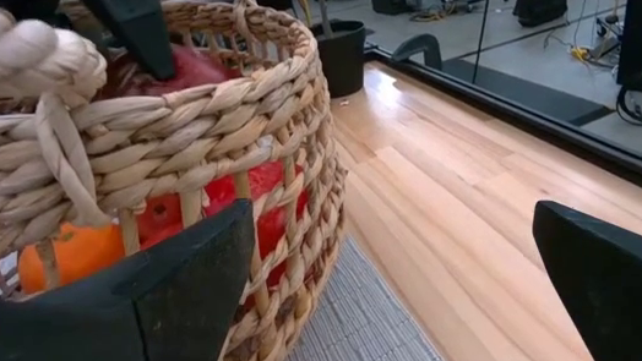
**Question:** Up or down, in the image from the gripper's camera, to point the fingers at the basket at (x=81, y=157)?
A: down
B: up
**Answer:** B

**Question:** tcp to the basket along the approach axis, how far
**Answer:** 0.005 meters

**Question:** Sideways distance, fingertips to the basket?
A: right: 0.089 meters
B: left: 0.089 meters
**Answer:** B

